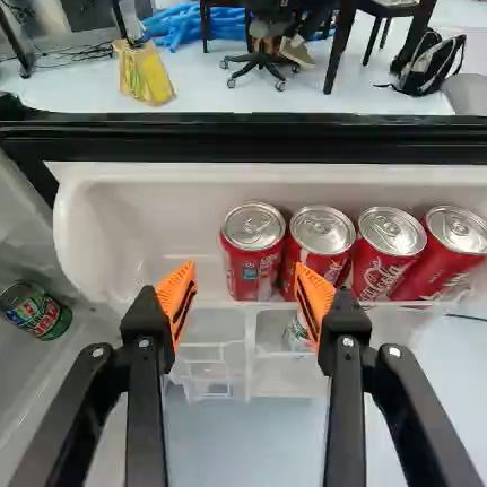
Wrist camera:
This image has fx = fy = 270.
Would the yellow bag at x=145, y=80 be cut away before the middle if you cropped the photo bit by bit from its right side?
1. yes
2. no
2
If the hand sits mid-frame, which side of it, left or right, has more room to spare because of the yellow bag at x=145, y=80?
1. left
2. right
2
